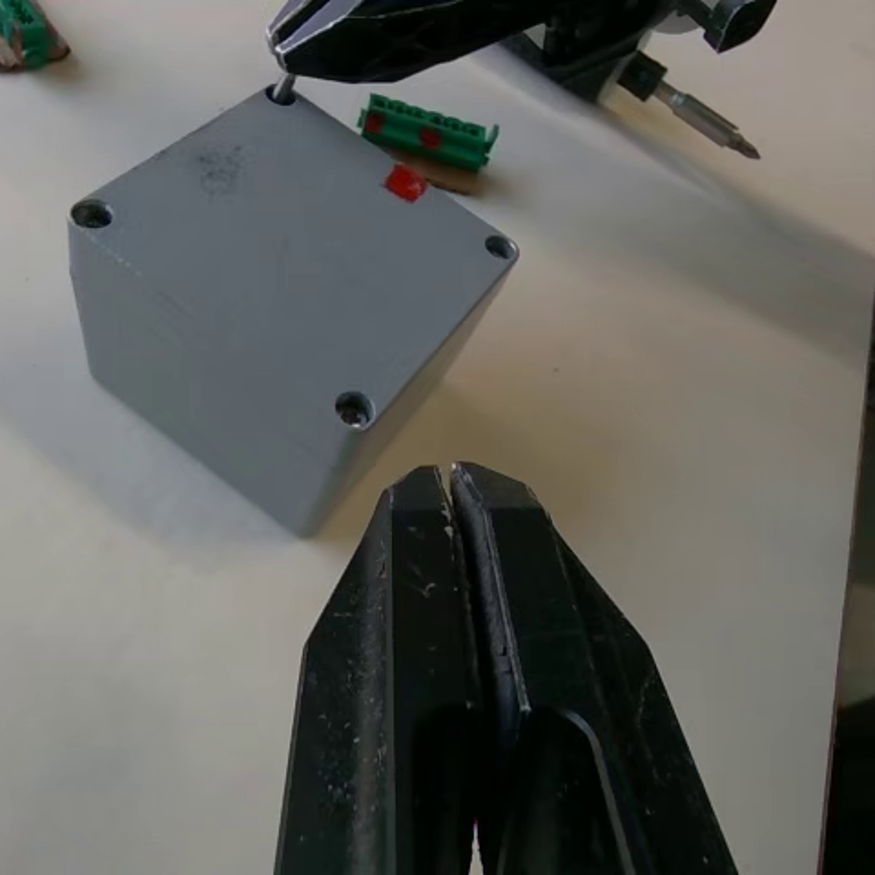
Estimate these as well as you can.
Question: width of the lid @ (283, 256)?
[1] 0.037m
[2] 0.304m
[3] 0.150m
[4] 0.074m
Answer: 4

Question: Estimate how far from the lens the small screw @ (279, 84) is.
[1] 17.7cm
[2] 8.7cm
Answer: 1

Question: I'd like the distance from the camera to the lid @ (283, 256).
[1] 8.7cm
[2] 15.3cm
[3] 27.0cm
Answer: 2

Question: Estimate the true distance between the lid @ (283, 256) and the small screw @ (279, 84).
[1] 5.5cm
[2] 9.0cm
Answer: 1

